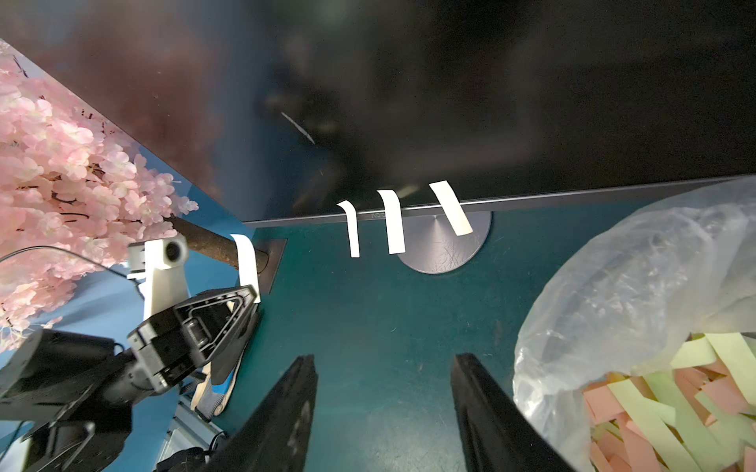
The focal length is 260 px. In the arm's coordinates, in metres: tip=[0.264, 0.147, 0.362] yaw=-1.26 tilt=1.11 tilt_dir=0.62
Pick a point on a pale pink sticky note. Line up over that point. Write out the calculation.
Pale pink sticky note: pixel (599, 397)
Spot straight below the gripper: (517, 394)
Gap right in the picture ≈ 0.081 m
Gap up in the picture ≈ -0.004 m
Picture right, in the arm's axes = (cos(yaw), sin(yaw)) = (cos(-1.26), sin(-1.26)) = (0.306, -0.952)
Picture up, in the arm's axes = (-sin(yaw), cos(yaw)) = (0.952, 0.306)
Move = gap right × picture right + gap up × picture up = 0.081 × (0.306, -0.952) + (-0.004) × (0.952, 0.306) = (0.021, -0.078) m
Target = tip + move = (0.264, 0.147) + (0.021, -0.078) = (0.285, 0.069) m
Distance to move = √(0.021² + (-0.078)²) = 0.081 m
Lined up to begin with (within 0.02 m)? 0.081 ≥ 0.02, so no
